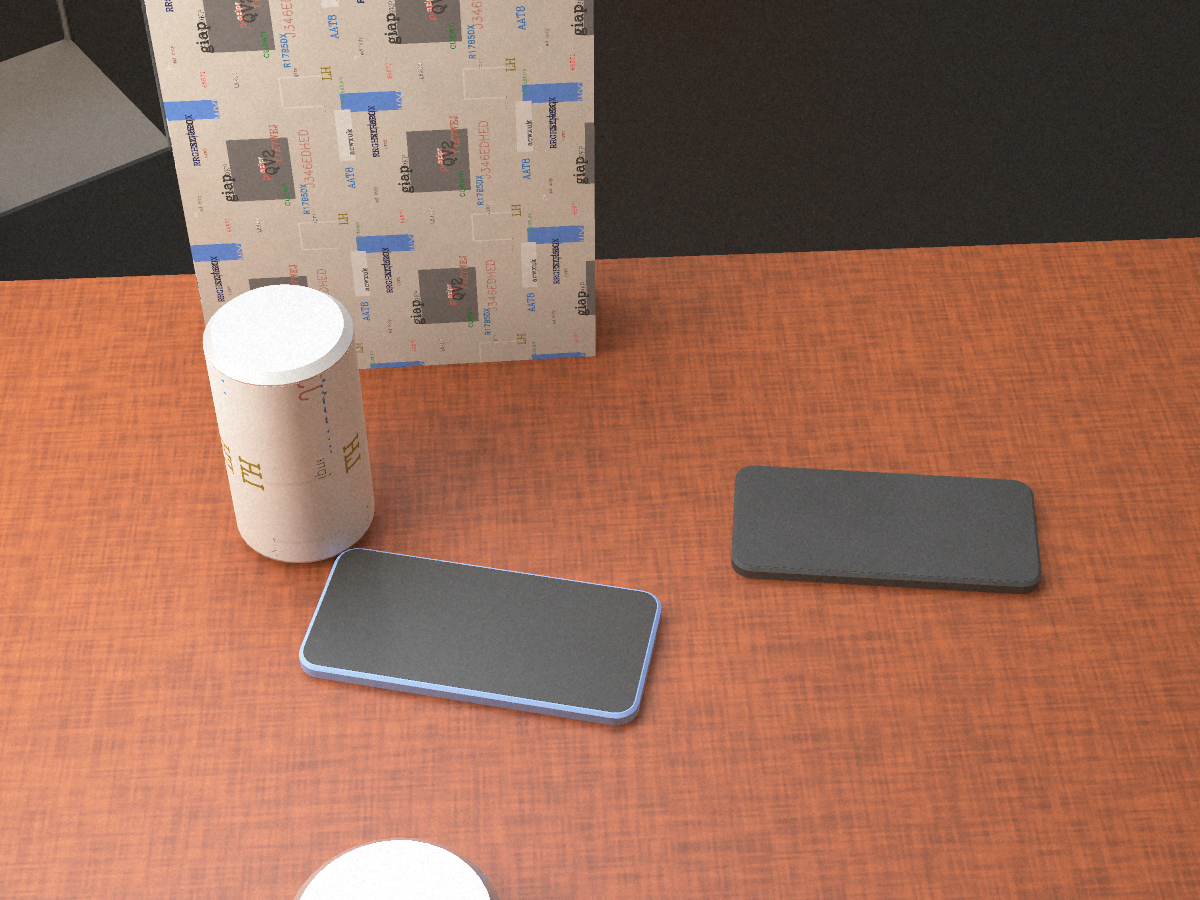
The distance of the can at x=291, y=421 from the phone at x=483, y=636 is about 5.1 in.
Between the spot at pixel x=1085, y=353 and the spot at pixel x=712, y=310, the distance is 7.7 in.
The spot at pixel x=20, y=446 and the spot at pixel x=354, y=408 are 8.1 in apart.
